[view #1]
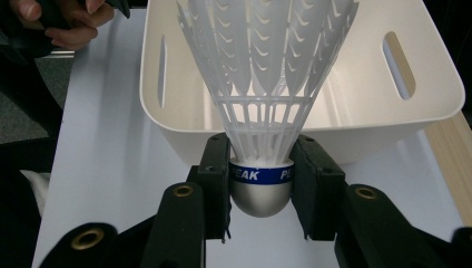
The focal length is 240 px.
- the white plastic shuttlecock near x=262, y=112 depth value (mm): 79
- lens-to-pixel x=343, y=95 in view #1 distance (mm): 350
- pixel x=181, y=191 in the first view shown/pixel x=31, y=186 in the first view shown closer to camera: pixel x=181, y=191 in the first view shown
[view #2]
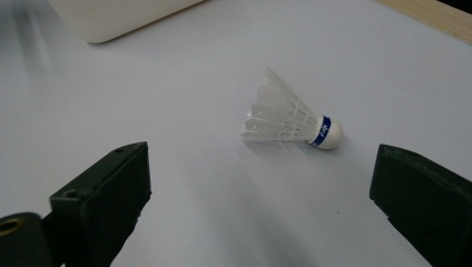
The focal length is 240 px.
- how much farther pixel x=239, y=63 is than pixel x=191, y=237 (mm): 97
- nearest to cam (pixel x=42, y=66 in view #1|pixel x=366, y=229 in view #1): pixel x=366, y=229 in view #1
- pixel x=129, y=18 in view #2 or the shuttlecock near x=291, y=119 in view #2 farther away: pixel x=129, y=18 in view #2
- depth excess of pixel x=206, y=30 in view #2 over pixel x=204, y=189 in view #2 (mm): 119
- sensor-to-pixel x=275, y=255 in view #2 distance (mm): 161
